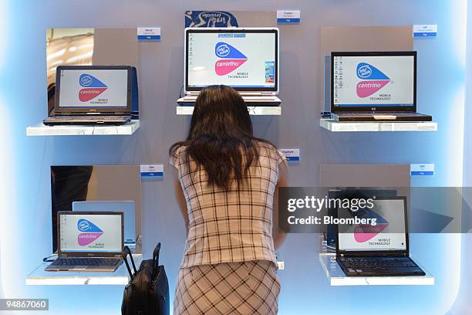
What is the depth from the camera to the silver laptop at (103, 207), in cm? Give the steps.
Opposite edges: (72, 210), (135, 210)
True size across the view ~ 34.2 cm
Size in the image = 135 - 72 = 63 px
Focal length ~ 590 px
Distance = focal length * true size / size in the image = 590 * 34.2 / 63 = 320.3 cm
